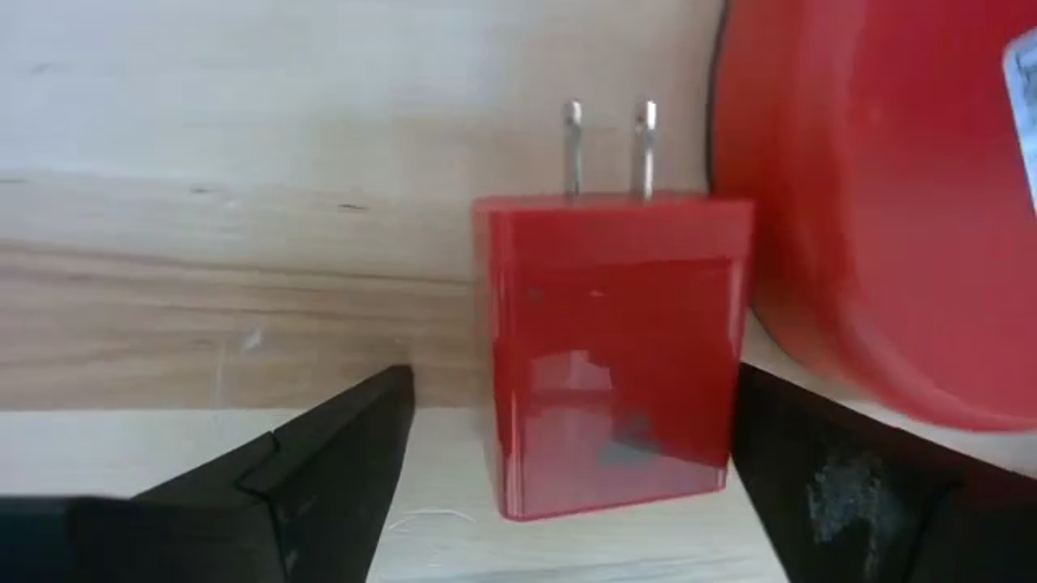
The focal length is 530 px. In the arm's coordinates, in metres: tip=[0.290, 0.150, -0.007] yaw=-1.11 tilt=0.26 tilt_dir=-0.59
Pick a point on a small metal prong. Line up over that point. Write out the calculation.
Small metal prong: pixel (645, 119)
Where the gripper would land: (570, 388)
Offset right in the image ≈ 0.015 m
Offset up in the image ≈ 0.054 m
Image right, in the arm's axes = (cos(yaw), sin(yaw)) = (cos(-1.11), sin(-1.11)) = (0.445, -0.896)
Image up, in the arm's axes = (-sin(yaw), cos(yaw)) = (0.896, 0.445)
Move = offset right × image right + offset up × image up = 0.015 × (0.445, -0.896) + 0.054 × (0.896, 0.445) = (0.055, 0.011) m
Target = tip + move = (0.290, 0.150) + (0.055, 0.011) = (0.345, 0.161) m
Length of the move = √(0.055² + 0.011²) = 0.056 m
Already lined up (within 0.02 m)? 0.056 ≥ 0.02, so no
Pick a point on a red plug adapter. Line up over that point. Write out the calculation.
Red plug adapter: pixel (613, 269)
Where the gripper would land: (570, 388)
Offset right in the image ≈ -0.001 m
Offset up in the image ≈ 0.028 m
Image right, in the arm's axes = (cos(yaw), sin(yaw)) = (cos(-1.11), sin(-1.11)) = (0.445, -0.896)
Image up, in the arm's axes = (-sin(yaw), cos(yaw)) = (0.896, 0.445)
Move = offset right × image right + offset up × image up = -0.001 × (0.445, -0.896) + 0.028 × (0.896, 0.445) = (0.025, 0.013) m
Target = tip + move = (0.290, 0.150) + (0.025, 0.013) = (0.315, 0.163) m
Length of the move = √(0.025² + 0.013²) = 0.028 m
Already lined up (within 0.02 m)? 0.028 ≥ 0.02, so no
